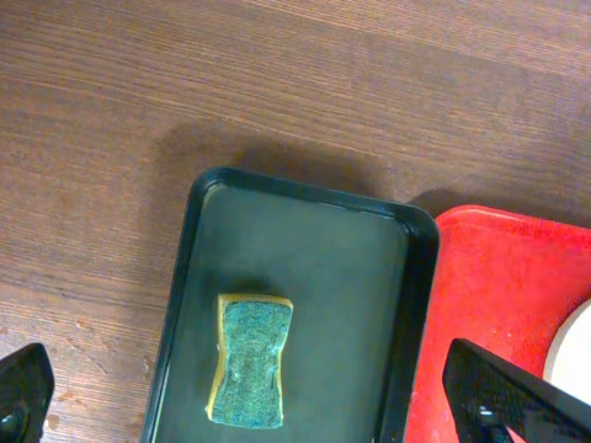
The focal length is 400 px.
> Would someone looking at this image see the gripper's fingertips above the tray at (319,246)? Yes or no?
No.
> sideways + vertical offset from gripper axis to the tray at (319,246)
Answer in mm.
You'd move 56 mm right and 90 mm down.
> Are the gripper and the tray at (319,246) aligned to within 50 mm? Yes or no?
No.
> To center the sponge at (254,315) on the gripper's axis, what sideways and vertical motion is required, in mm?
Move 2 mm right and 120 mm down.
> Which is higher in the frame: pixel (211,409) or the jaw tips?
The jaw tips are higher in the frame.
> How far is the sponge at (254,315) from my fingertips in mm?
roughly 204 mm
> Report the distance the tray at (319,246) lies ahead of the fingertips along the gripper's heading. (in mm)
About 216 mm along the axis.
